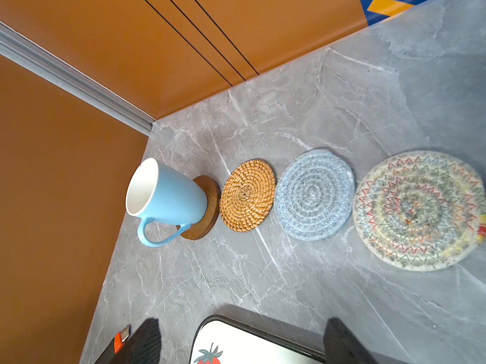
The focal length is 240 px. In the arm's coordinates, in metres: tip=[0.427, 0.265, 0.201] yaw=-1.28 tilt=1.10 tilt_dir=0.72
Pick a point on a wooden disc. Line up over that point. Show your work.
Wooden disc: at (213, 204)
Spot straight below the gripper: (373, 326)
Error right in the image ≈ -0.203 m
Error up in the image ≈ 0.169 m
Image right, in the arm's axes = (cos(yaw), sin(yaw)) = (cos(-1.28), sin(-1.28)) = (0.287, -0.958)
Image up, in the arm's axes = (-sin(yaw), cos(yaw)) = (0.958, 0.287)
Move = error right * image right + error up * image up = -0.203 * (0.287, -0.958) + 0.169 * (0.958, 0.287) = (0.104, 0.243) m
Target = tip + move = (0.427, 0.265) + (0.104, 0.243) = (0.531, 0.508) m
Distance to move = sqrt(0.104^2 + 0.243^2) = 0.264 m
Lined up before moving (within 0.02 m)? 0.264 >= 0.02, so no
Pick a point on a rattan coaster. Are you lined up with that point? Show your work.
Rattan coaster: at (247, 195)
Spot straight below the gripper: (373, 326)
Error right in the image ≈ -0.136 m
Error up in the image ≈ 0.164 m
Image right, in the arm's axes = (cos(yaw), sin(yaw)) = (cos(-1.28), sin(-1.28)) = (0.287, -0.958)
Image up, in the arm's axes = (-sin(yaw), cos(yaw)) = (0.958, 0.287)
Move = error right * image right + error up * image up = -0.136 * (0.287, -0.958) + 0.164 * (0.958, 0.287) = (0.118, 0.177) m
Target = tip + move = (0.427, 0.265) + (0.118, 0.177) = (0.545, 0.442) m
Distance to move = sqrt(0.118^2 + 0.177^2) = 0.213 m
Lined up (within 0.02 m)? 0.213 >= 0.02, so no
